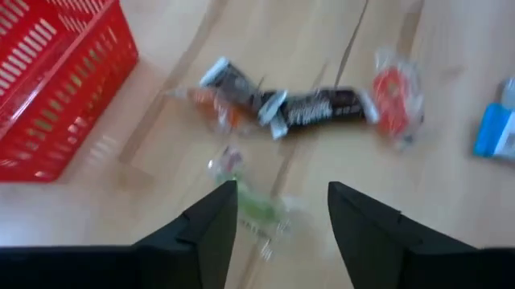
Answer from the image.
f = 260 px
Prompt: If the green twist-wrapped sweet at 257,210 and the red wrapped sweet at 396,95 swapped places, which way would the red wrapped sweet at 396,95 have to move across the image, right or left?
Response: Left.

Prompt: If the red wrapped sweet at 396,95 is dragged toward the green twist-wrapped sweet at 257,210, which side of the red wrapped sweet at 396,95 trails, left or right?
Response: Right.

Prompt: A graduated filter darkens the photo progressively toward its top edge. Which of the green twist-wrapped sweet at 257,210 or the dark brown mini bar at 323,104 gets darkened more?
Response: The dark brown mini bar.

